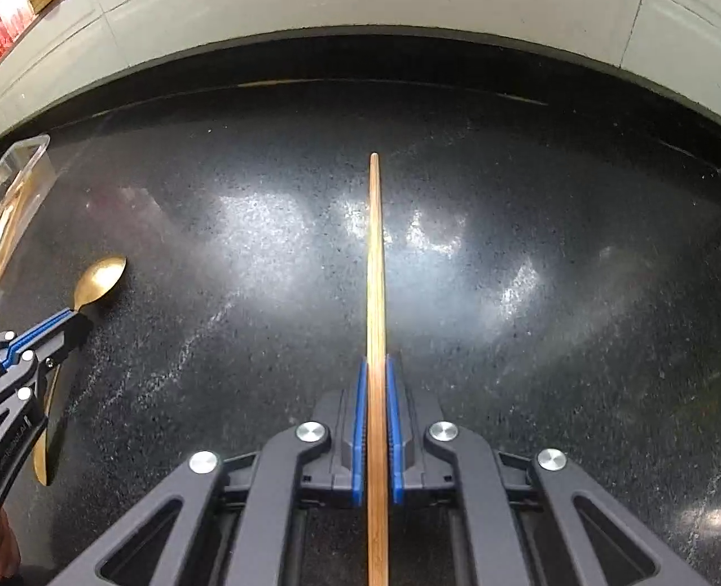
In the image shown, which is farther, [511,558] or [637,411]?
[637,411]

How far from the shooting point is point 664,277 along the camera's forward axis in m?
0.129

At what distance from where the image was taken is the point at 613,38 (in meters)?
0.134

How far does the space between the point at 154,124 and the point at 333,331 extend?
25.4 cm

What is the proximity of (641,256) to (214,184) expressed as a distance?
0.243 m

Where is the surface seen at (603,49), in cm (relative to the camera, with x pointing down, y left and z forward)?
(-16.4, -16.2, 14.5)

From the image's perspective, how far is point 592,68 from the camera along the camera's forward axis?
0.155 metres

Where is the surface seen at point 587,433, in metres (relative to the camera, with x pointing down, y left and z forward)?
(0.057, -0.089, 0.107)

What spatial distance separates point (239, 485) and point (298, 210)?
135 mm

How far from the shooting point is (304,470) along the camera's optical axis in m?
0.068

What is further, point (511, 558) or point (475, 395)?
point (475, 395)

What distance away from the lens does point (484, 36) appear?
0.564ft

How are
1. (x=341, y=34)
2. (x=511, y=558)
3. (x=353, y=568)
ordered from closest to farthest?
(x=511, y=558) < (x=353, y=568) < (x=341, y=34)

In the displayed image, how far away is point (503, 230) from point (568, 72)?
0.138 m

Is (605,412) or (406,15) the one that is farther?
(406,15)

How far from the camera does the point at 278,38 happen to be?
200 millimetres

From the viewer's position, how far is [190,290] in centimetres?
15.7

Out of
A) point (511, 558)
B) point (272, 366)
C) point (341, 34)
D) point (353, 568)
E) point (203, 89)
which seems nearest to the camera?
point (511, 558)

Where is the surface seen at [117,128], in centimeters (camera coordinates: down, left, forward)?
(-15.9, 24.5, 25.2)

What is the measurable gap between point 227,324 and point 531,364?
130mm

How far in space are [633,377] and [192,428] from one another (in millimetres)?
192

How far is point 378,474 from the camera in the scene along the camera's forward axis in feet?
0.300

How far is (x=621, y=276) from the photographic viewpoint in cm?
13.3
